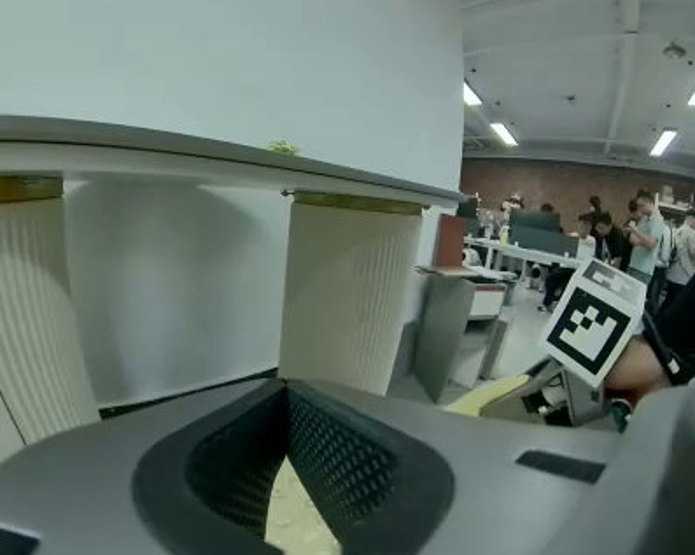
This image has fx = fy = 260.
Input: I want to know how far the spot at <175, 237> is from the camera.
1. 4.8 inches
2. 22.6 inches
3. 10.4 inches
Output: 2. 22.6 inches
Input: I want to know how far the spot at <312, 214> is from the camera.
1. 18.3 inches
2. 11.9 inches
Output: 1. 18.3 inches
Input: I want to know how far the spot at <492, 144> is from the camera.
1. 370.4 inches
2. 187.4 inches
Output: 2. 187.4 inches
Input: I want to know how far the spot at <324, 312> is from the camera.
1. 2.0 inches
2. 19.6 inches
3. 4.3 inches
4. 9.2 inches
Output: 2. 19.6 inches
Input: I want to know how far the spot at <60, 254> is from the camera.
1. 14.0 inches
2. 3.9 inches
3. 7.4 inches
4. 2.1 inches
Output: 3. 7.4 inches
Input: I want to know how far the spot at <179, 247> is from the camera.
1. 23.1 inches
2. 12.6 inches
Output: 1. 23.1 inches
